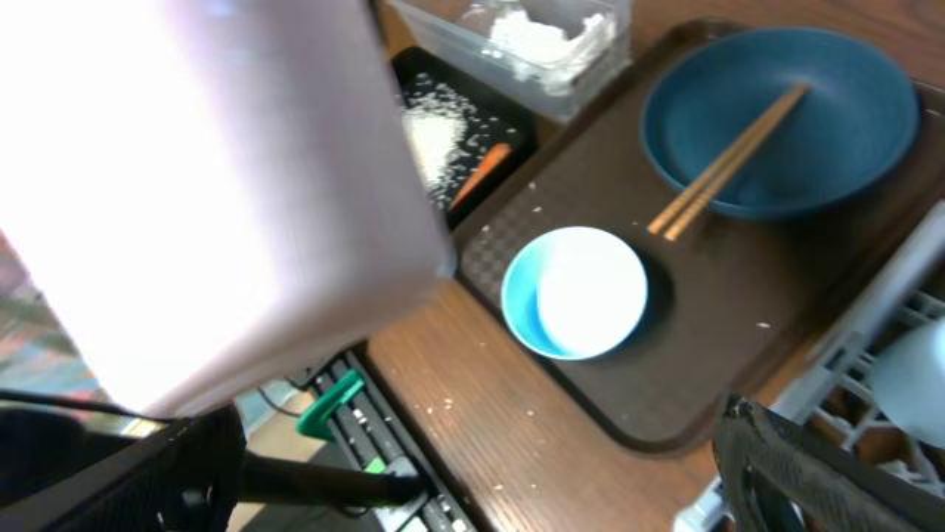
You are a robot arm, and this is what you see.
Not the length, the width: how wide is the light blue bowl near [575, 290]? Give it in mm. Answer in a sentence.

Measured across, the light blue bowl near [575, 290] comes to 125 mm.

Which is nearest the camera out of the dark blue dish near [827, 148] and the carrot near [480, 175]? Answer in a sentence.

Of the dark blue dish near [827, 148] and the carrot near [480, 175], the shallower in depth is the dark blue dish.

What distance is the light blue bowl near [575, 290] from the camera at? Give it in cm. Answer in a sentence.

The z-distance from the camera to the light blue bowl near [575, 290] is 44.9 cm.

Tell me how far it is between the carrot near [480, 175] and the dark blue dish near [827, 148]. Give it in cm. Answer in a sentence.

A straight line from the carrot near [480, 175] to the dark blue dish near [827, 148] would be 32.2 cm long.

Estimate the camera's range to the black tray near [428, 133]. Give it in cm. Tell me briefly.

The depth of the black tray near [428, 133] is 63.1 cm.

